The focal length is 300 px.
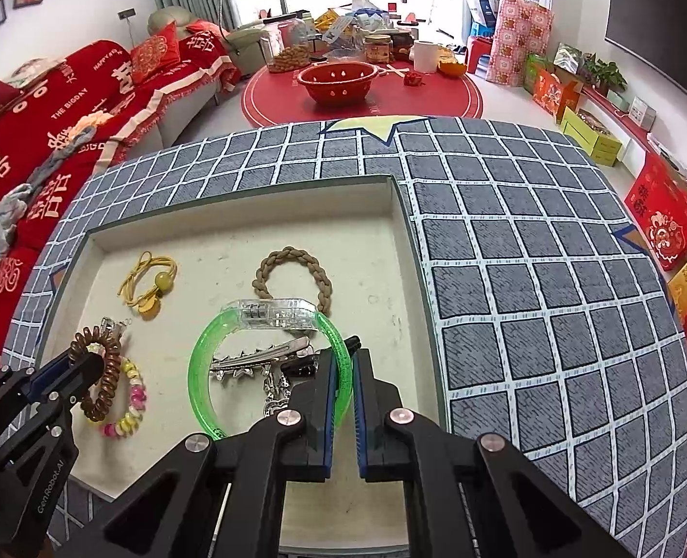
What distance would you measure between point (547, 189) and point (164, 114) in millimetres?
1522

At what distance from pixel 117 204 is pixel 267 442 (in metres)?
0.369

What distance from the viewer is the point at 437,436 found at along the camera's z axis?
0.066 meters

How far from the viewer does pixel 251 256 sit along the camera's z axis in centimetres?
20.5

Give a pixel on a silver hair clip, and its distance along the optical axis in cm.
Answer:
[257,360], 15.5 cm

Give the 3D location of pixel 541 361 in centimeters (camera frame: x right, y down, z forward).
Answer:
(12.0, 4.9, 14.6)

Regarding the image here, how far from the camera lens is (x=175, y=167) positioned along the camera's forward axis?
1.022ft

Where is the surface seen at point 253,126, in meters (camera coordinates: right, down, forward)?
(-0.205, -0.348, 0.595)

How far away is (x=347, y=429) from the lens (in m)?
0.138

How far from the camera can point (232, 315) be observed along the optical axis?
0.127 m

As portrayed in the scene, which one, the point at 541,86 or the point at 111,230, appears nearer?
the point at 111,230

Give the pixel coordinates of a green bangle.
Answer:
(203, 375)

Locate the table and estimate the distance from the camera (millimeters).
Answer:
[518,255], 190 millimeters

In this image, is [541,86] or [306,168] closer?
[306,168]

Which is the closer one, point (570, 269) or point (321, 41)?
point (570, 269)

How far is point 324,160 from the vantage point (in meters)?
0.268

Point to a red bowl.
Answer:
[337,80]

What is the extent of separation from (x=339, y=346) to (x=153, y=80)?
1.868m

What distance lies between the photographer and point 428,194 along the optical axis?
0.752 ft

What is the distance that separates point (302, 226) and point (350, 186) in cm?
4.7

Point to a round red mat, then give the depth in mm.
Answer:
(414, 101), 582 mm

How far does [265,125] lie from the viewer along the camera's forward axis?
57.5 cm
